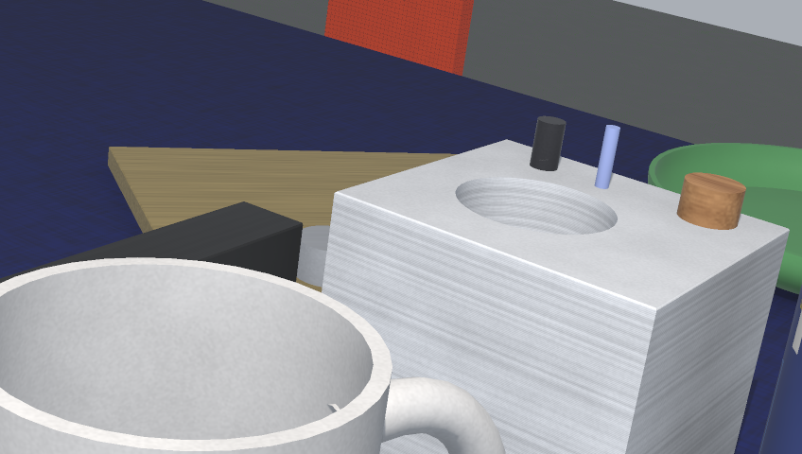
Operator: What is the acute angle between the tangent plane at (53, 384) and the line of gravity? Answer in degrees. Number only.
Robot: 0
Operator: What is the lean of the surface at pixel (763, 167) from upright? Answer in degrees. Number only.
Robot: 33
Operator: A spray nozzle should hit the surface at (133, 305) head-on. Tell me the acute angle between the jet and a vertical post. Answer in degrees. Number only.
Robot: 90
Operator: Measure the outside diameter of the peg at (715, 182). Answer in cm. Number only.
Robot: 1.7
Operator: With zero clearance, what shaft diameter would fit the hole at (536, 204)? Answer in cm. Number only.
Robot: 4.5
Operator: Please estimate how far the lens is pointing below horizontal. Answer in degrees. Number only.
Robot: 20
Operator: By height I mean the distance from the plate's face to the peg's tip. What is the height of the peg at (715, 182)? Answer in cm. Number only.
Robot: 1.1
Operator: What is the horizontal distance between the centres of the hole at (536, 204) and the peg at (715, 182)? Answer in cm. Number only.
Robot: 5.0
